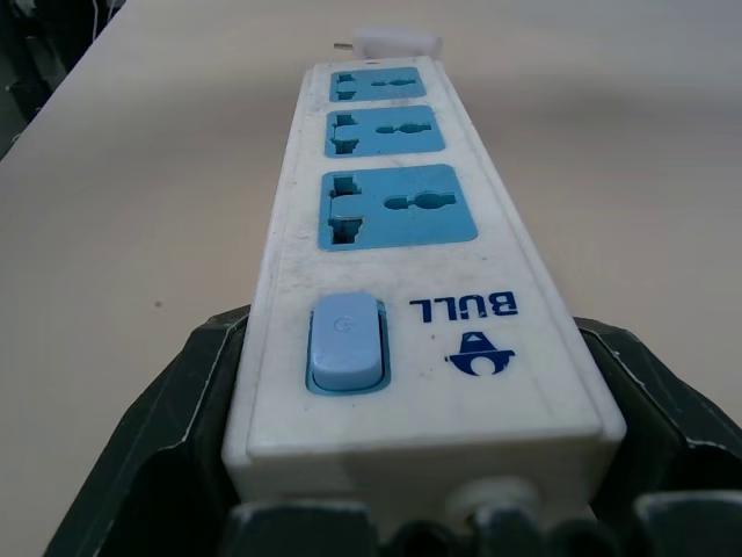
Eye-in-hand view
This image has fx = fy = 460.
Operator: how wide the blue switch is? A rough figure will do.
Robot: 1 centimetre
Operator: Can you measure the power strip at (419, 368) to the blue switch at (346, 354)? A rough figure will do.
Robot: 1 centimetre
